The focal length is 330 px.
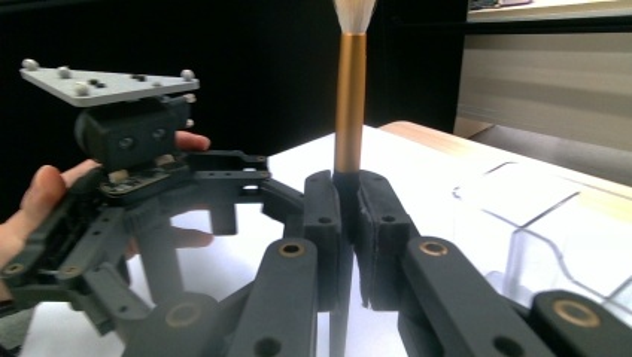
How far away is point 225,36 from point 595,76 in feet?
4.14

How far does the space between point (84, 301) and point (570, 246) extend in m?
0.26

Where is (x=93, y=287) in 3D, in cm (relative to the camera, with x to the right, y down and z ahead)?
(-8.7, 4.3, 12.5)

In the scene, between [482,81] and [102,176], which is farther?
[482,81]

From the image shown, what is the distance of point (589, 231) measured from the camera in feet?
0.62

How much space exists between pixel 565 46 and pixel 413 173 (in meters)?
1.20

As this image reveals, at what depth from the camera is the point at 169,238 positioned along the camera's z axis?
220 mm

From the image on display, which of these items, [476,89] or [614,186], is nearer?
[614,186]

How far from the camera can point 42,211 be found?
0.594 ft

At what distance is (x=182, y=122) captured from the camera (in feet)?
0.68

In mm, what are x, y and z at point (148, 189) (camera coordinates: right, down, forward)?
(-96, 7, 186)

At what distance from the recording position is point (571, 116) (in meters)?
1.25

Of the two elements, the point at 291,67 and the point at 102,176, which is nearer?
the point at 102,176

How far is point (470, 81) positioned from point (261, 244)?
1548mm

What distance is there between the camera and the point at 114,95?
0.545 ft

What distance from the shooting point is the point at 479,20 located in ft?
3.63

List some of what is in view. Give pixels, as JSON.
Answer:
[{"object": "brush", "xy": [351, 112]}]

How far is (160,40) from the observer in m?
0.79
